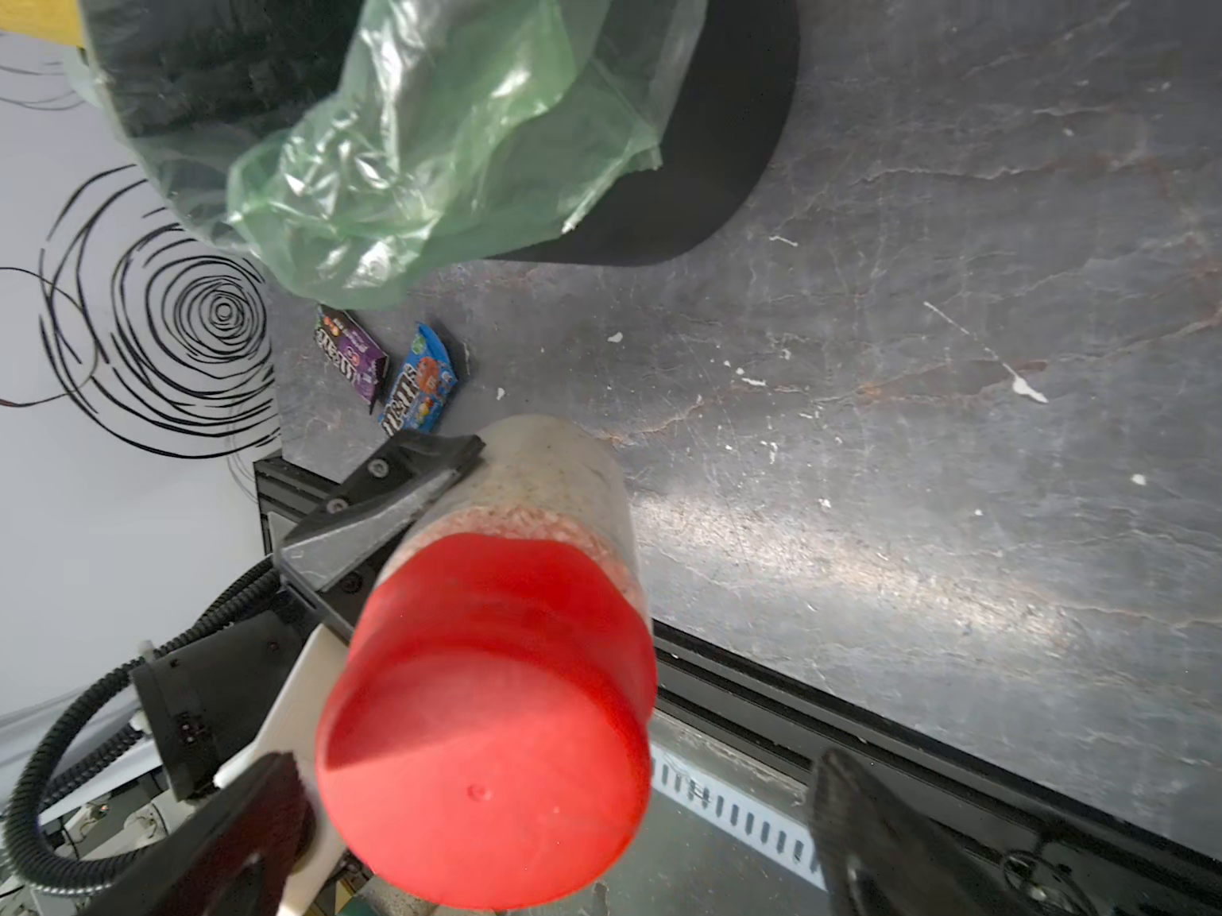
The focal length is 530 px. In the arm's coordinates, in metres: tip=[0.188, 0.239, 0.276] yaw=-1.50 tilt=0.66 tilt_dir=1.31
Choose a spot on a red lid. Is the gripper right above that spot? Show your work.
Red lid: pixel (485, 742)
Going straight down, the gripper lands at: (560, 778)
Error right in the image ≈ -0.009 m
Error up in the image ≈ 0.009 m
Image right, in the arm's axes = (cos(yaw), sin(yaw)) = (cos(-1.50), sin(-1.50)) = (0.071, -0.997)
Image up, in the arm's axes = (-sin(yaw), cos(yaw)) = (0.997, 0.071)
Move = error right × image right + error up × image up = -0.009 × (0.071, -0.997) + 0.009 × (0.997, 0.071) = (0.008, 0.010) m
New position = tip + move = (0.188, 0.239) + (0.008, 0.010) = (0.196, 0.249) m
Length of the move = √(0.008² + 0.010²) = 0.013 m
Lined up (within 0.02 m)? 0.013 < 0.02, so yes
